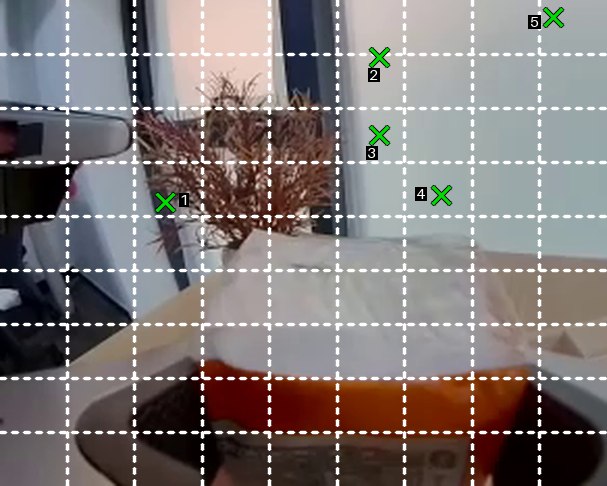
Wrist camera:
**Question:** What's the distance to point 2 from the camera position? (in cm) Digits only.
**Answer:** 66.1

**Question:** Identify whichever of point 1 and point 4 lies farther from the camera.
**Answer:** point 1

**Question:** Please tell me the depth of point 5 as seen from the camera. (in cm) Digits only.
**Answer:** 39.8

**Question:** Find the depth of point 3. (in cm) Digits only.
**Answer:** 76.1

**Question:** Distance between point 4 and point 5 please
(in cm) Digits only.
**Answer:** 48.9

